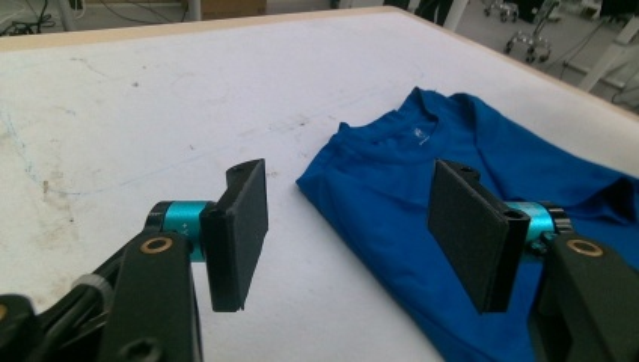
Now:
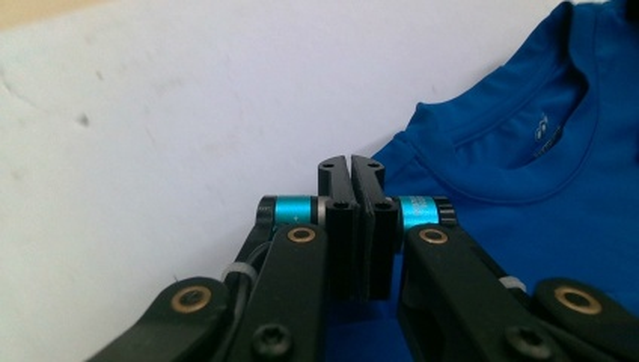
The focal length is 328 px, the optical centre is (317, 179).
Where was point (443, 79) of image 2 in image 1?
[350, 88]
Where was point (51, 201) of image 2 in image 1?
[119, 112]
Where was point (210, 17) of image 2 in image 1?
[211, 50]
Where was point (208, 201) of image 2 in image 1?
[209, 120]
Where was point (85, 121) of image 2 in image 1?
[136, 85]
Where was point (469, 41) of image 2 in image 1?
[368, 75]
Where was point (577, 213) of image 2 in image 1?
[416, 143]
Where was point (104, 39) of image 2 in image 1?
[146, 53]
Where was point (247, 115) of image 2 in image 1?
[232, 91]
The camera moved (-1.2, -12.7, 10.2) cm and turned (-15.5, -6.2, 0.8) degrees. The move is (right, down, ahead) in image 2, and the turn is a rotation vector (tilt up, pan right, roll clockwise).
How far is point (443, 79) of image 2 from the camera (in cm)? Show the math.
In image 1: (350, 88)
Lens distortion: small
Without the rotation = (350, 88) rotated by (15.5, 6.2, -0.8) degrees = (391, -22)
Shift in y = -22 - 79 = -101 px
Pixels from centre = -22 - 179 = -201 px
Depth = (focal length × move down - pixels from centre × move ahead) / shift = (328 × (-12.7) - (-201) × 10.2) / (-101) = (-4165.6 - (-2050.2)) / (-101) = -2115.4 / (-101) = 20.9 cm
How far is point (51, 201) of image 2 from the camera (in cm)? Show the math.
In image 1: (119, 112)
Lens distortion: small
Without the rotation = (119, 112) rotated by (15.5, 6.2, -0.8) degrees = (147, 22)
Shift in y = 22 - 201 = -179 px
Pixels from centre = 22 - 179 = -157 px
Depth = (focal length × move down - pixels from centre × move ahead) / shift = (328 × (-12.7) - (-157) × 10.2) / (-179) = (-4165.6 - (-1601.4)) / (-179) = -2564.2 / (-179) = 14.3 cm
